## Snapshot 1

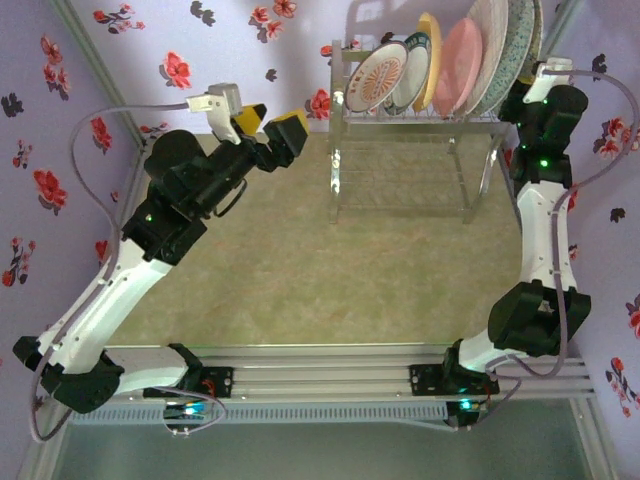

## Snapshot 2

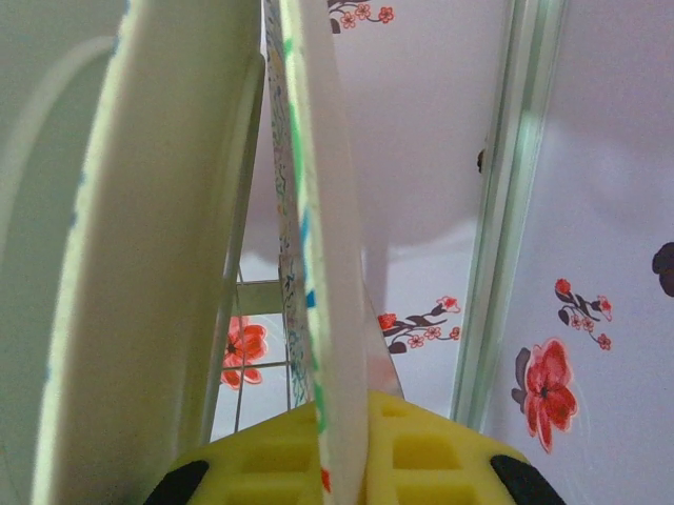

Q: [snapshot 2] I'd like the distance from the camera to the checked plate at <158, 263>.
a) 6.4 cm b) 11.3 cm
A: a)
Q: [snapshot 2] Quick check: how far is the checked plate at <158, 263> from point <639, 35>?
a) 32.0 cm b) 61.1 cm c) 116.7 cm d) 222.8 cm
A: a)
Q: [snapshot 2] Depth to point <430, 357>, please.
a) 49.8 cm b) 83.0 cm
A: a)
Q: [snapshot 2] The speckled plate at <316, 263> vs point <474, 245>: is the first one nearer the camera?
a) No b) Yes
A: b)
